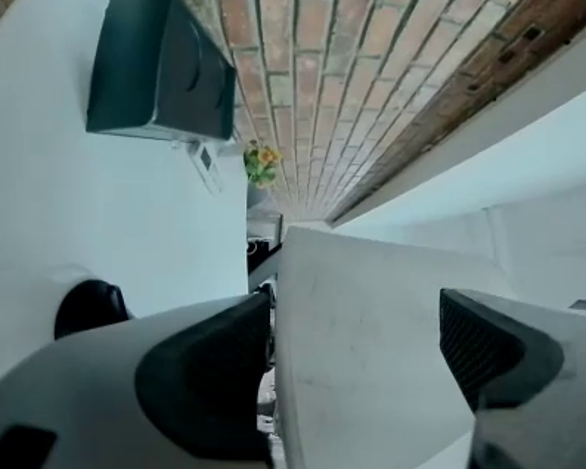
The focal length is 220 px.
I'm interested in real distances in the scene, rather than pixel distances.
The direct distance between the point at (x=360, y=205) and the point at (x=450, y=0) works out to 160.3 cm.
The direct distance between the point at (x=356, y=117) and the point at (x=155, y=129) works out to 51.2 cm.
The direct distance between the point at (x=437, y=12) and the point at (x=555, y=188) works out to 128.4 cm.
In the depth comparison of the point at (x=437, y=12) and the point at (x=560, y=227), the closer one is the point at (x=437, y=12).
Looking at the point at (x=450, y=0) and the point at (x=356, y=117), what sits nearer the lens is the point at (x=450, y=0).
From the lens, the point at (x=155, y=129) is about 24.0 cm away.
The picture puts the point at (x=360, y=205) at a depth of 172.9 cm.
